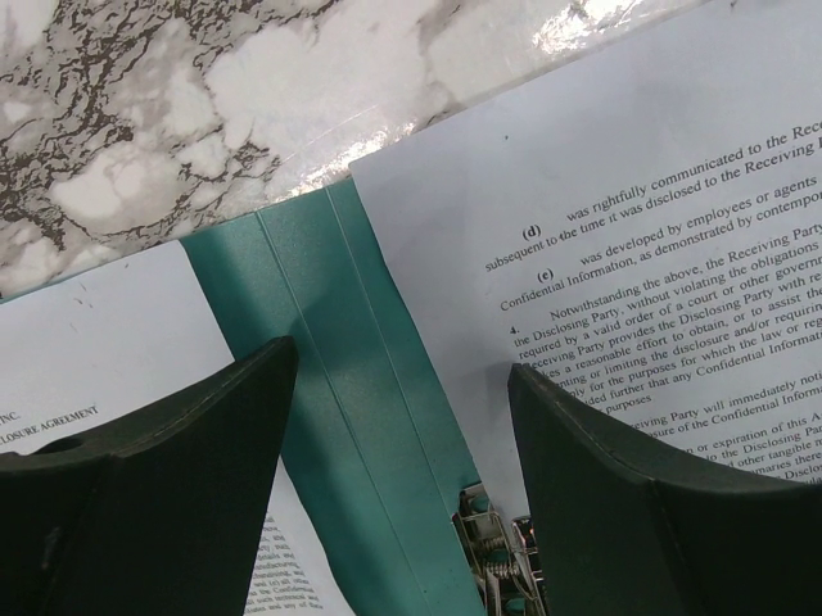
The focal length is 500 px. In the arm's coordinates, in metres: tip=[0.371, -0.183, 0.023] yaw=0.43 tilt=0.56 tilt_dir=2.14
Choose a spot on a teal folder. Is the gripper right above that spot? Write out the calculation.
Teal folder: at (375, 452)
Where the gripper would land: (395, 369)
Offset right in the image ~ -0.007 m
Offset up in the image ~ -0.031 m
Image right, in the arm's axes = (cos(yaw), sin(yaw)) = (cos(0.43), sin(0.43)) = (0.909, 0.417)
Image up, in the arm's axes = (-sin(yaw), cos(yaw)) = (-0.417, 0.909)
Move = offset right * image right + offset up * image up = -0.007 * (0.909, 0.417) + (-0.031) * (-0.417, 0.909) = (0.007, -0.031) m
Target = tip + move = (0.371, -0.183) + (0.007, -0.031) = (0.378, -0.214) m
Length of the move = sqrt(0.007**2 + (-0.031)**2) = 0.032 m
Lined up (within 0.02 m)? 0.032 >= 0.02, so no
